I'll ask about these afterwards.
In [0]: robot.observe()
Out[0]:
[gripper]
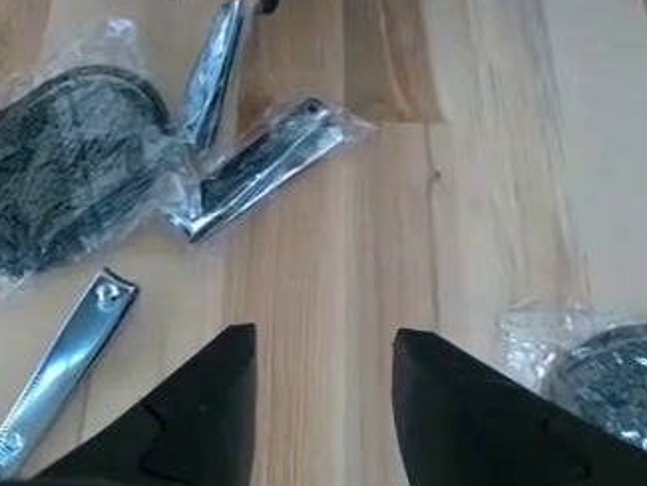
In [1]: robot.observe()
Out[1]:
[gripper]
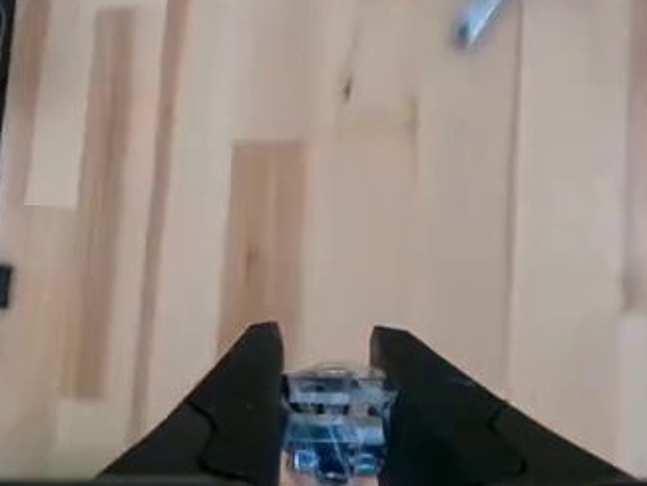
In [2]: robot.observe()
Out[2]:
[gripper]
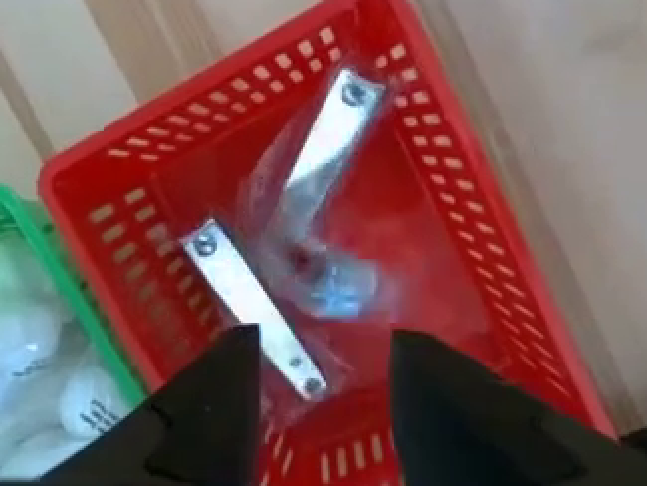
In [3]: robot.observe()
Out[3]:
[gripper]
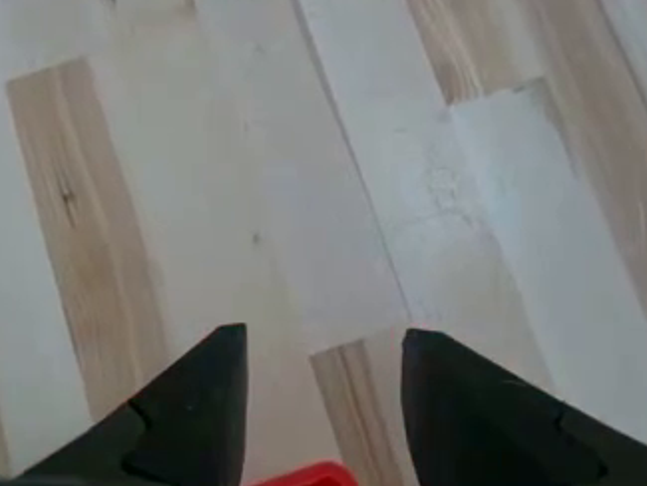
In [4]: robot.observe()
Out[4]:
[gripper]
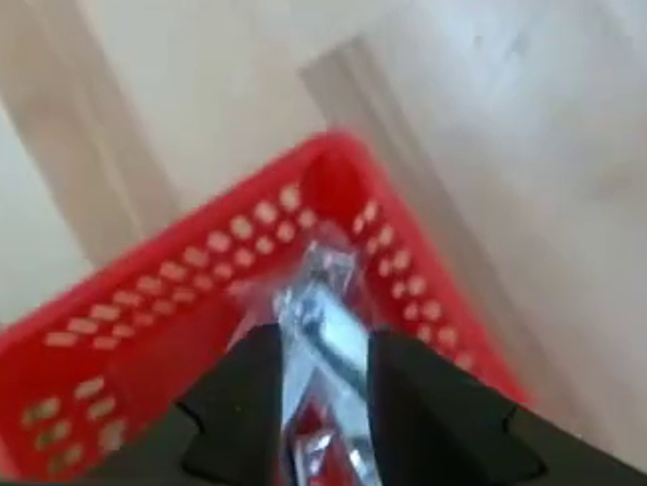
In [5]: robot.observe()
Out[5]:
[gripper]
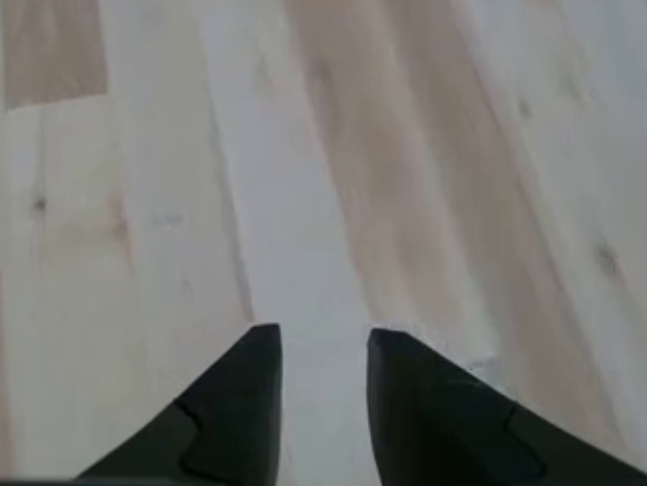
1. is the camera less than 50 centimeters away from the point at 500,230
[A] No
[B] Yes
[B] Yes
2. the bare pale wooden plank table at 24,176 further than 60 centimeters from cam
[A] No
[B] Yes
[A] No
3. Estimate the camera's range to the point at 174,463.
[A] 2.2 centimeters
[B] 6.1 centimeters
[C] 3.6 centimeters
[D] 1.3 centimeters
[B] 6.1 centimeters
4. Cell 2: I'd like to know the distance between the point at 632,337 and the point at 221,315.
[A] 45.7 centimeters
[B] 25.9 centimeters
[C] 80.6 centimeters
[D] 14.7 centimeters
[D] 14.7 centimeters
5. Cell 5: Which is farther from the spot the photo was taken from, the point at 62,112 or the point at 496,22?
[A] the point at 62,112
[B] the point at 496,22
[B] the point at 496,22
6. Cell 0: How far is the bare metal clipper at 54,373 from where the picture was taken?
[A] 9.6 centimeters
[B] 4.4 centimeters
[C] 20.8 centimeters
[C] 20.8 centimeters
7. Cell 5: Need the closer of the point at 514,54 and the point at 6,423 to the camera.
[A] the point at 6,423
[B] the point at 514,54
[A] the point at 6,423
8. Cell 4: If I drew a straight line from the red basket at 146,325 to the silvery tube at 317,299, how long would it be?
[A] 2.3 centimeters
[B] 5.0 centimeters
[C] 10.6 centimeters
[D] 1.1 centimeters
[B] 5.0 centimeters
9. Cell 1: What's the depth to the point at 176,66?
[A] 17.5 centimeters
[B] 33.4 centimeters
[B] 33.4 centimeters
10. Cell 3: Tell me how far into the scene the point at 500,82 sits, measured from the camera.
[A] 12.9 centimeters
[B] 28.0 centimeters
[B] 28.0 centimeters
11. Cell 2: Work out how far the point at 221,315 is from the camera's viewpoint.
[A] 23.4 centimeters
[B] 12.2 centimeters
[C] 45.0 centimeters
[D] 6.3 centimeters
[A] 23.4 centimeters
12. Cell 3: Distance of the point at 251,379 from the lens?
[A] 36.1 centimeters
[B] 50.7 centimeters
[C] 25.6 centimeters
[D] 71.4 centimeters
[C] 25.6 centimeters
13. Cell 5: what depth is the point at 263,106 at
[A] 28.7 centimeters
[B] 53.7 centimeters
[A] 28.7 centimeters
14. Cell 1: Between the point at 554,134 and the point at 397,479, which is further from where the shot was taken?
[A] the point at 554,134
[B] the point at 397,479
[A] the point at 554,134
